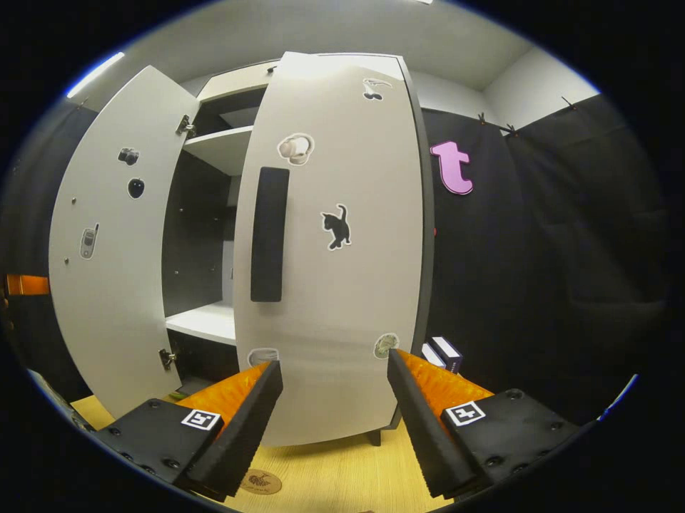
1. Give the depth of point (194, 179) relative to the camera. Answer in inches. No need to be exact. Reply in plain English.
It's roughly 18 in from the lens.
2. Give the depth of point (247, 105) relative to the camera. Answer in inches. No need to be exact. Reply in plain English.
It's roughly 18 in from the lens.
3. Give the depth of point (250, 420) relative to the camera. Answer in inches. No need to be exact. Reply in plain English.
It's roughly 3 in from the lens.
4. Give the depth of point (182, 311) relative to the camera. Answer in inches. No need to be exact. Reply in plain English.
It's roughly 18 in from the lens.
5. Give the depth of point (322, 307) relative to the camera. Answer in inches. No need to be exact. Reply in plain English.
It's roughly 12 in from the lens.
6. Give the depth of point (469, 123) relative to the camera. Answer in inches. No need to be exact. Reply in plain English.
It's roughly 34 in from the lens.
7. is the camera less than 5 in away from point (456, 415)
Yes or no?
Yes
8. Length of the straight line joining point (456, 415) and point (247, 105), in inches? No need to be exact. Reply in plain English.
Somewhere around 29 in.
